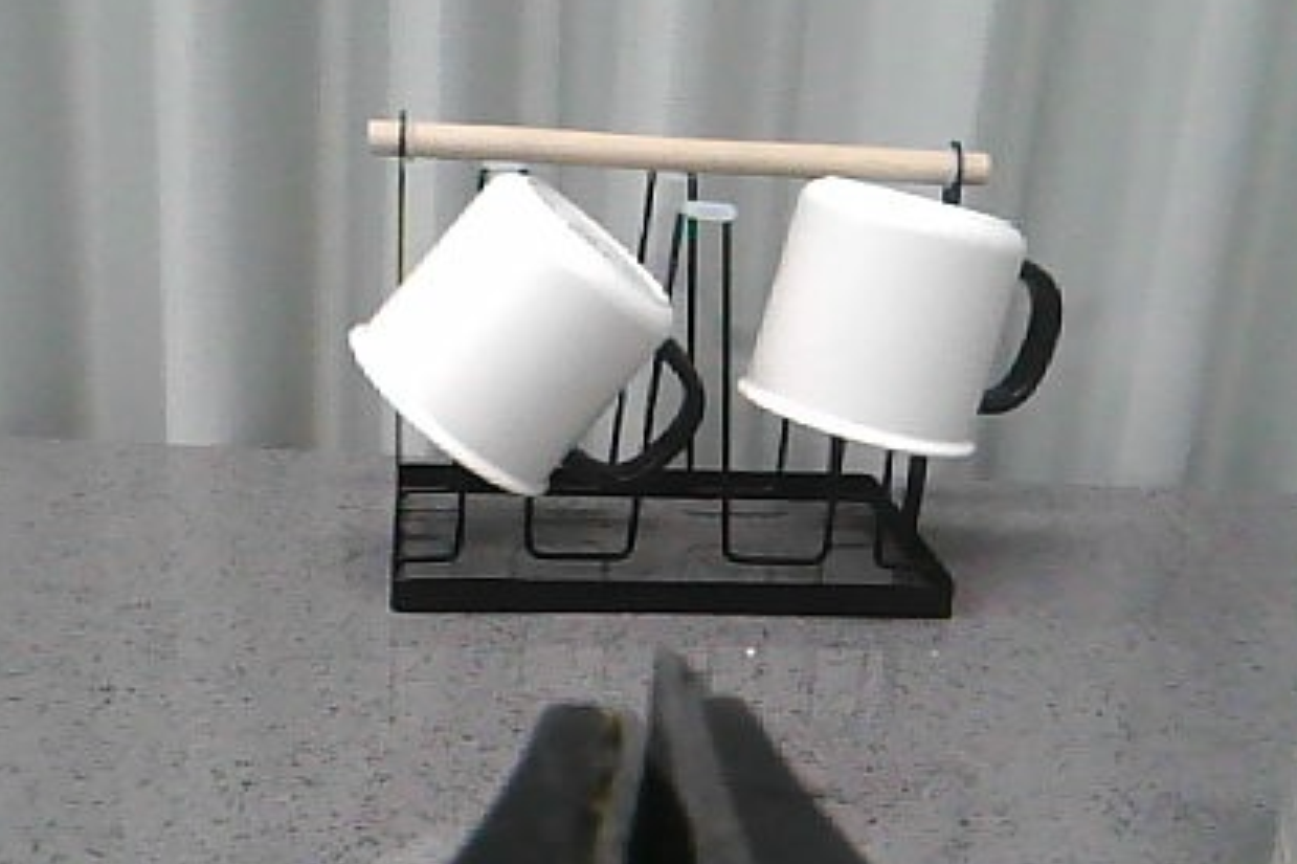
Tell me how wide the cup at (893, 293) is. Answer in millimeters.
88 mm
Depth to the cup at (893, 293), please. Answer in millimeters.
548 mm
